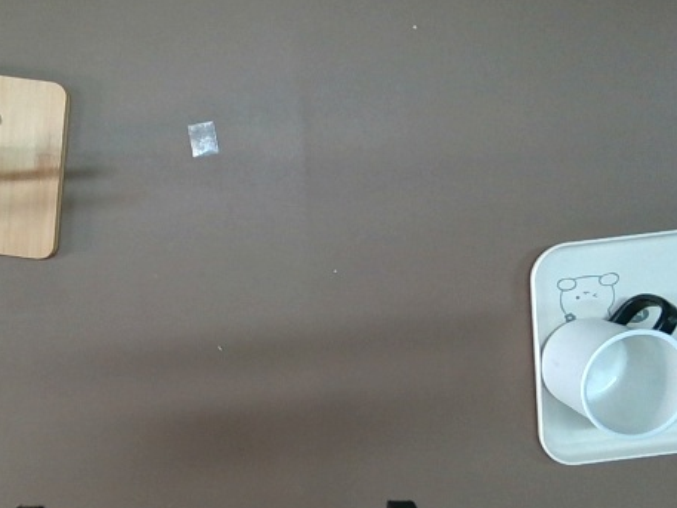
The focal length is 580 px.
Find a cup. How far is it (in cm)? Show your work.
Location: (625, 378)
Opposite edges: (600, 321), (645, 435)
Size in the image = sqrt((645 - 600)^2 + (435 - 321)^2) = 123 px
Real size ≈ 10.3 cm
Distance = focal length * real size / size in the image = 580 * 10.3 / 123 = 48.6 cm
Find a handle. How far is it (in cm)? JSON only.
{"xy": [631, 307], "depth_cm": 53.0}
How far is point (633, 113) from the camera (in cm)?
52.7
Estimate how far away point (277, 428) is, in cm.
56.2
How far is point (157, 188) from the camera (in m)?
0.532
